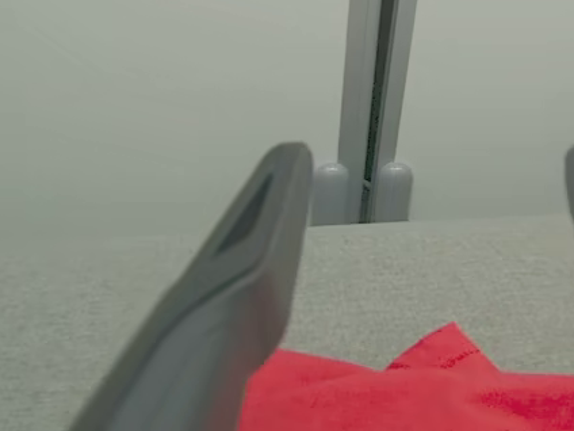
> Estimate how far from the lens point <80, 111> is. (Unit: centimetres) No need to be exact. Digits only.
71
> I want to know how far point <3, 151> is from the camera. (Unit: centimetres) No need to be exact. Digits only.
73
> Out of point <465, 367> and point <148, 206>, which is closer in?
point <465, 367>
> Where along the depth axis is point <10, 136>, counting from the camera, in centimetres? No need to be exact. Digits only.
72
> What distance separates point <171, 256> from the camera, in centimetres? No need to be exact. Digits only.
43
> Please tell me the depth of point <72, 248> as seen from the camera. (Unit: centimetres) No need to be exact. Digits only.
44
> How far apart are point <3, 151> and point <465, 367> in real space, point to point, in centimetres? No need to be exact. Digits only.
58
